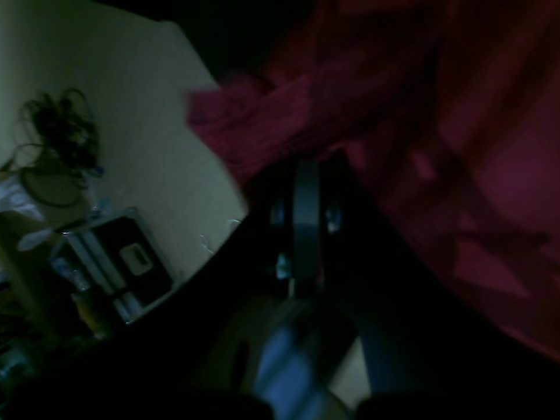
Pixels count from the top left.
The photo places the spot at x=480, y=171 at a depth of 10.3 centimeters.
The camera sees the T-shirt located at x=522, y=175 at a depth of 9.7 centimeters.
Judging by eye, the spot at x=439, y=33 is 10.0 centimeters from the camera.
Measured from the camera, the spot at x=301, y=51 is 12.6 centimeters away.
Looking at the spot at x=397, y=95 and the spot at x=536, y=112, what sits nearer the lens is the spot at x=536, y=112.
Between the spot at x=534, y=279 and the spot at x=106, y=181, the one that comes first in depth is the spot at x=534, y=279.
